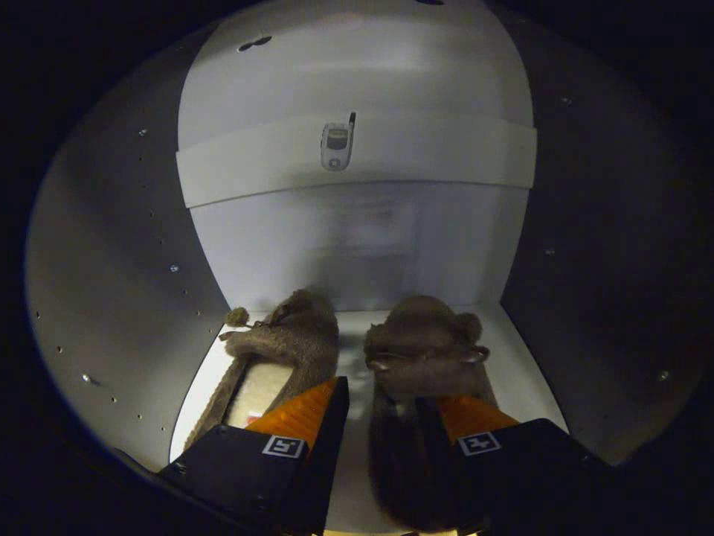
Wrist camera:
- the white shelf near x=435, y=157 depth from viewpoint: 6.9 inches.
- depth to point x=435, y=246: 8.8 inches.
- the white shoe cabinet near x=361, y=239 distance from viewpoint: 8.7 inches.
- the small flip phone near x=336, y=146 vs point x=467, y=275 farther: Point x=467, y=275.
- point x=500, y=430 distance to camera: 2.2 inches.
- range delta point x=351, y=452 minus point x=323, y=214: -3.5 inches.
